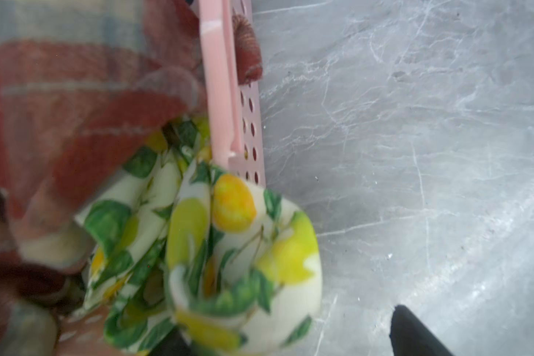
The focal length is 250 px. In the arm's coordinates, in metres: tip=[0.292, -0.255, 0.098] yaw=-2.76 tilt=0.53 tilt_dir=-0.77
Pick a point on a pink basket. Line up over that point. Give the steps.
Pink basket: at (85, 354)
Spot straight below the gripper: (324, 257)
Offset right in the picture: about -0.111 m
Offset up in the picture: about -0.031 m
Picture right, in the arm's axes = (cos(yaw), sin(yaw)) = (cos(-2.76), sin(-2.76)) = (-0.928, -0.372)
Picture up, in the arm's axes = (-sin(yaw), cos(yaw)) = (0.372, -0.928)
Move = offset right * picture right + offset up * picture up = -0.111 * (-0.928, -0.372) + (-0.031) * (0.372, -0.928) = (0.091, 0.070) m
Goal = tip + move = (0.292, -0.255) + (0.091, 0.070) = (0.383, -0.185) m
Distance to move = sqrt(0.091^2 + 0.070^2) = 0.115 m
Lined up already (within 0.02 m)? 0.115 >= 0.02, so no
